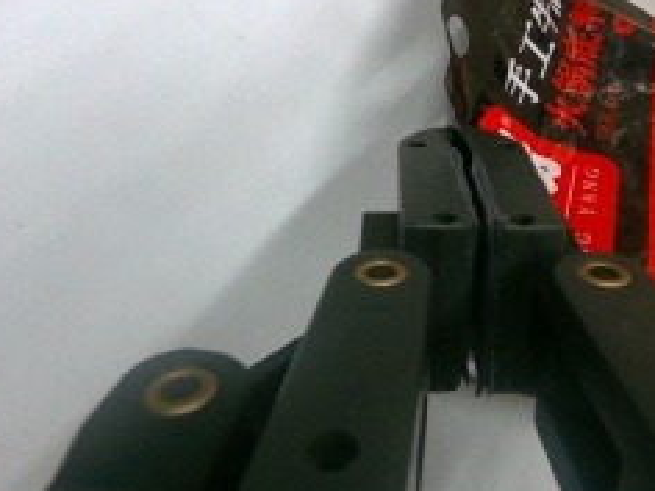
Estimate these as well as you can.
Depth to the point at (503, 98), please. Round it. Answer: 12 cm
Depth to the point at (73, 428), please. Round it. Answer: 9 cm
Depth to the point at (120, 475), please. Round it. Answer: 5 cm
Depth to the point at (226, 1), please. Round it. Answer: 13 cm
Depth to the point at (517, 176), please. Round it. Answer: 9 cm
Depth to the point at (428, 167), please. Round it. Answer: 10 cm
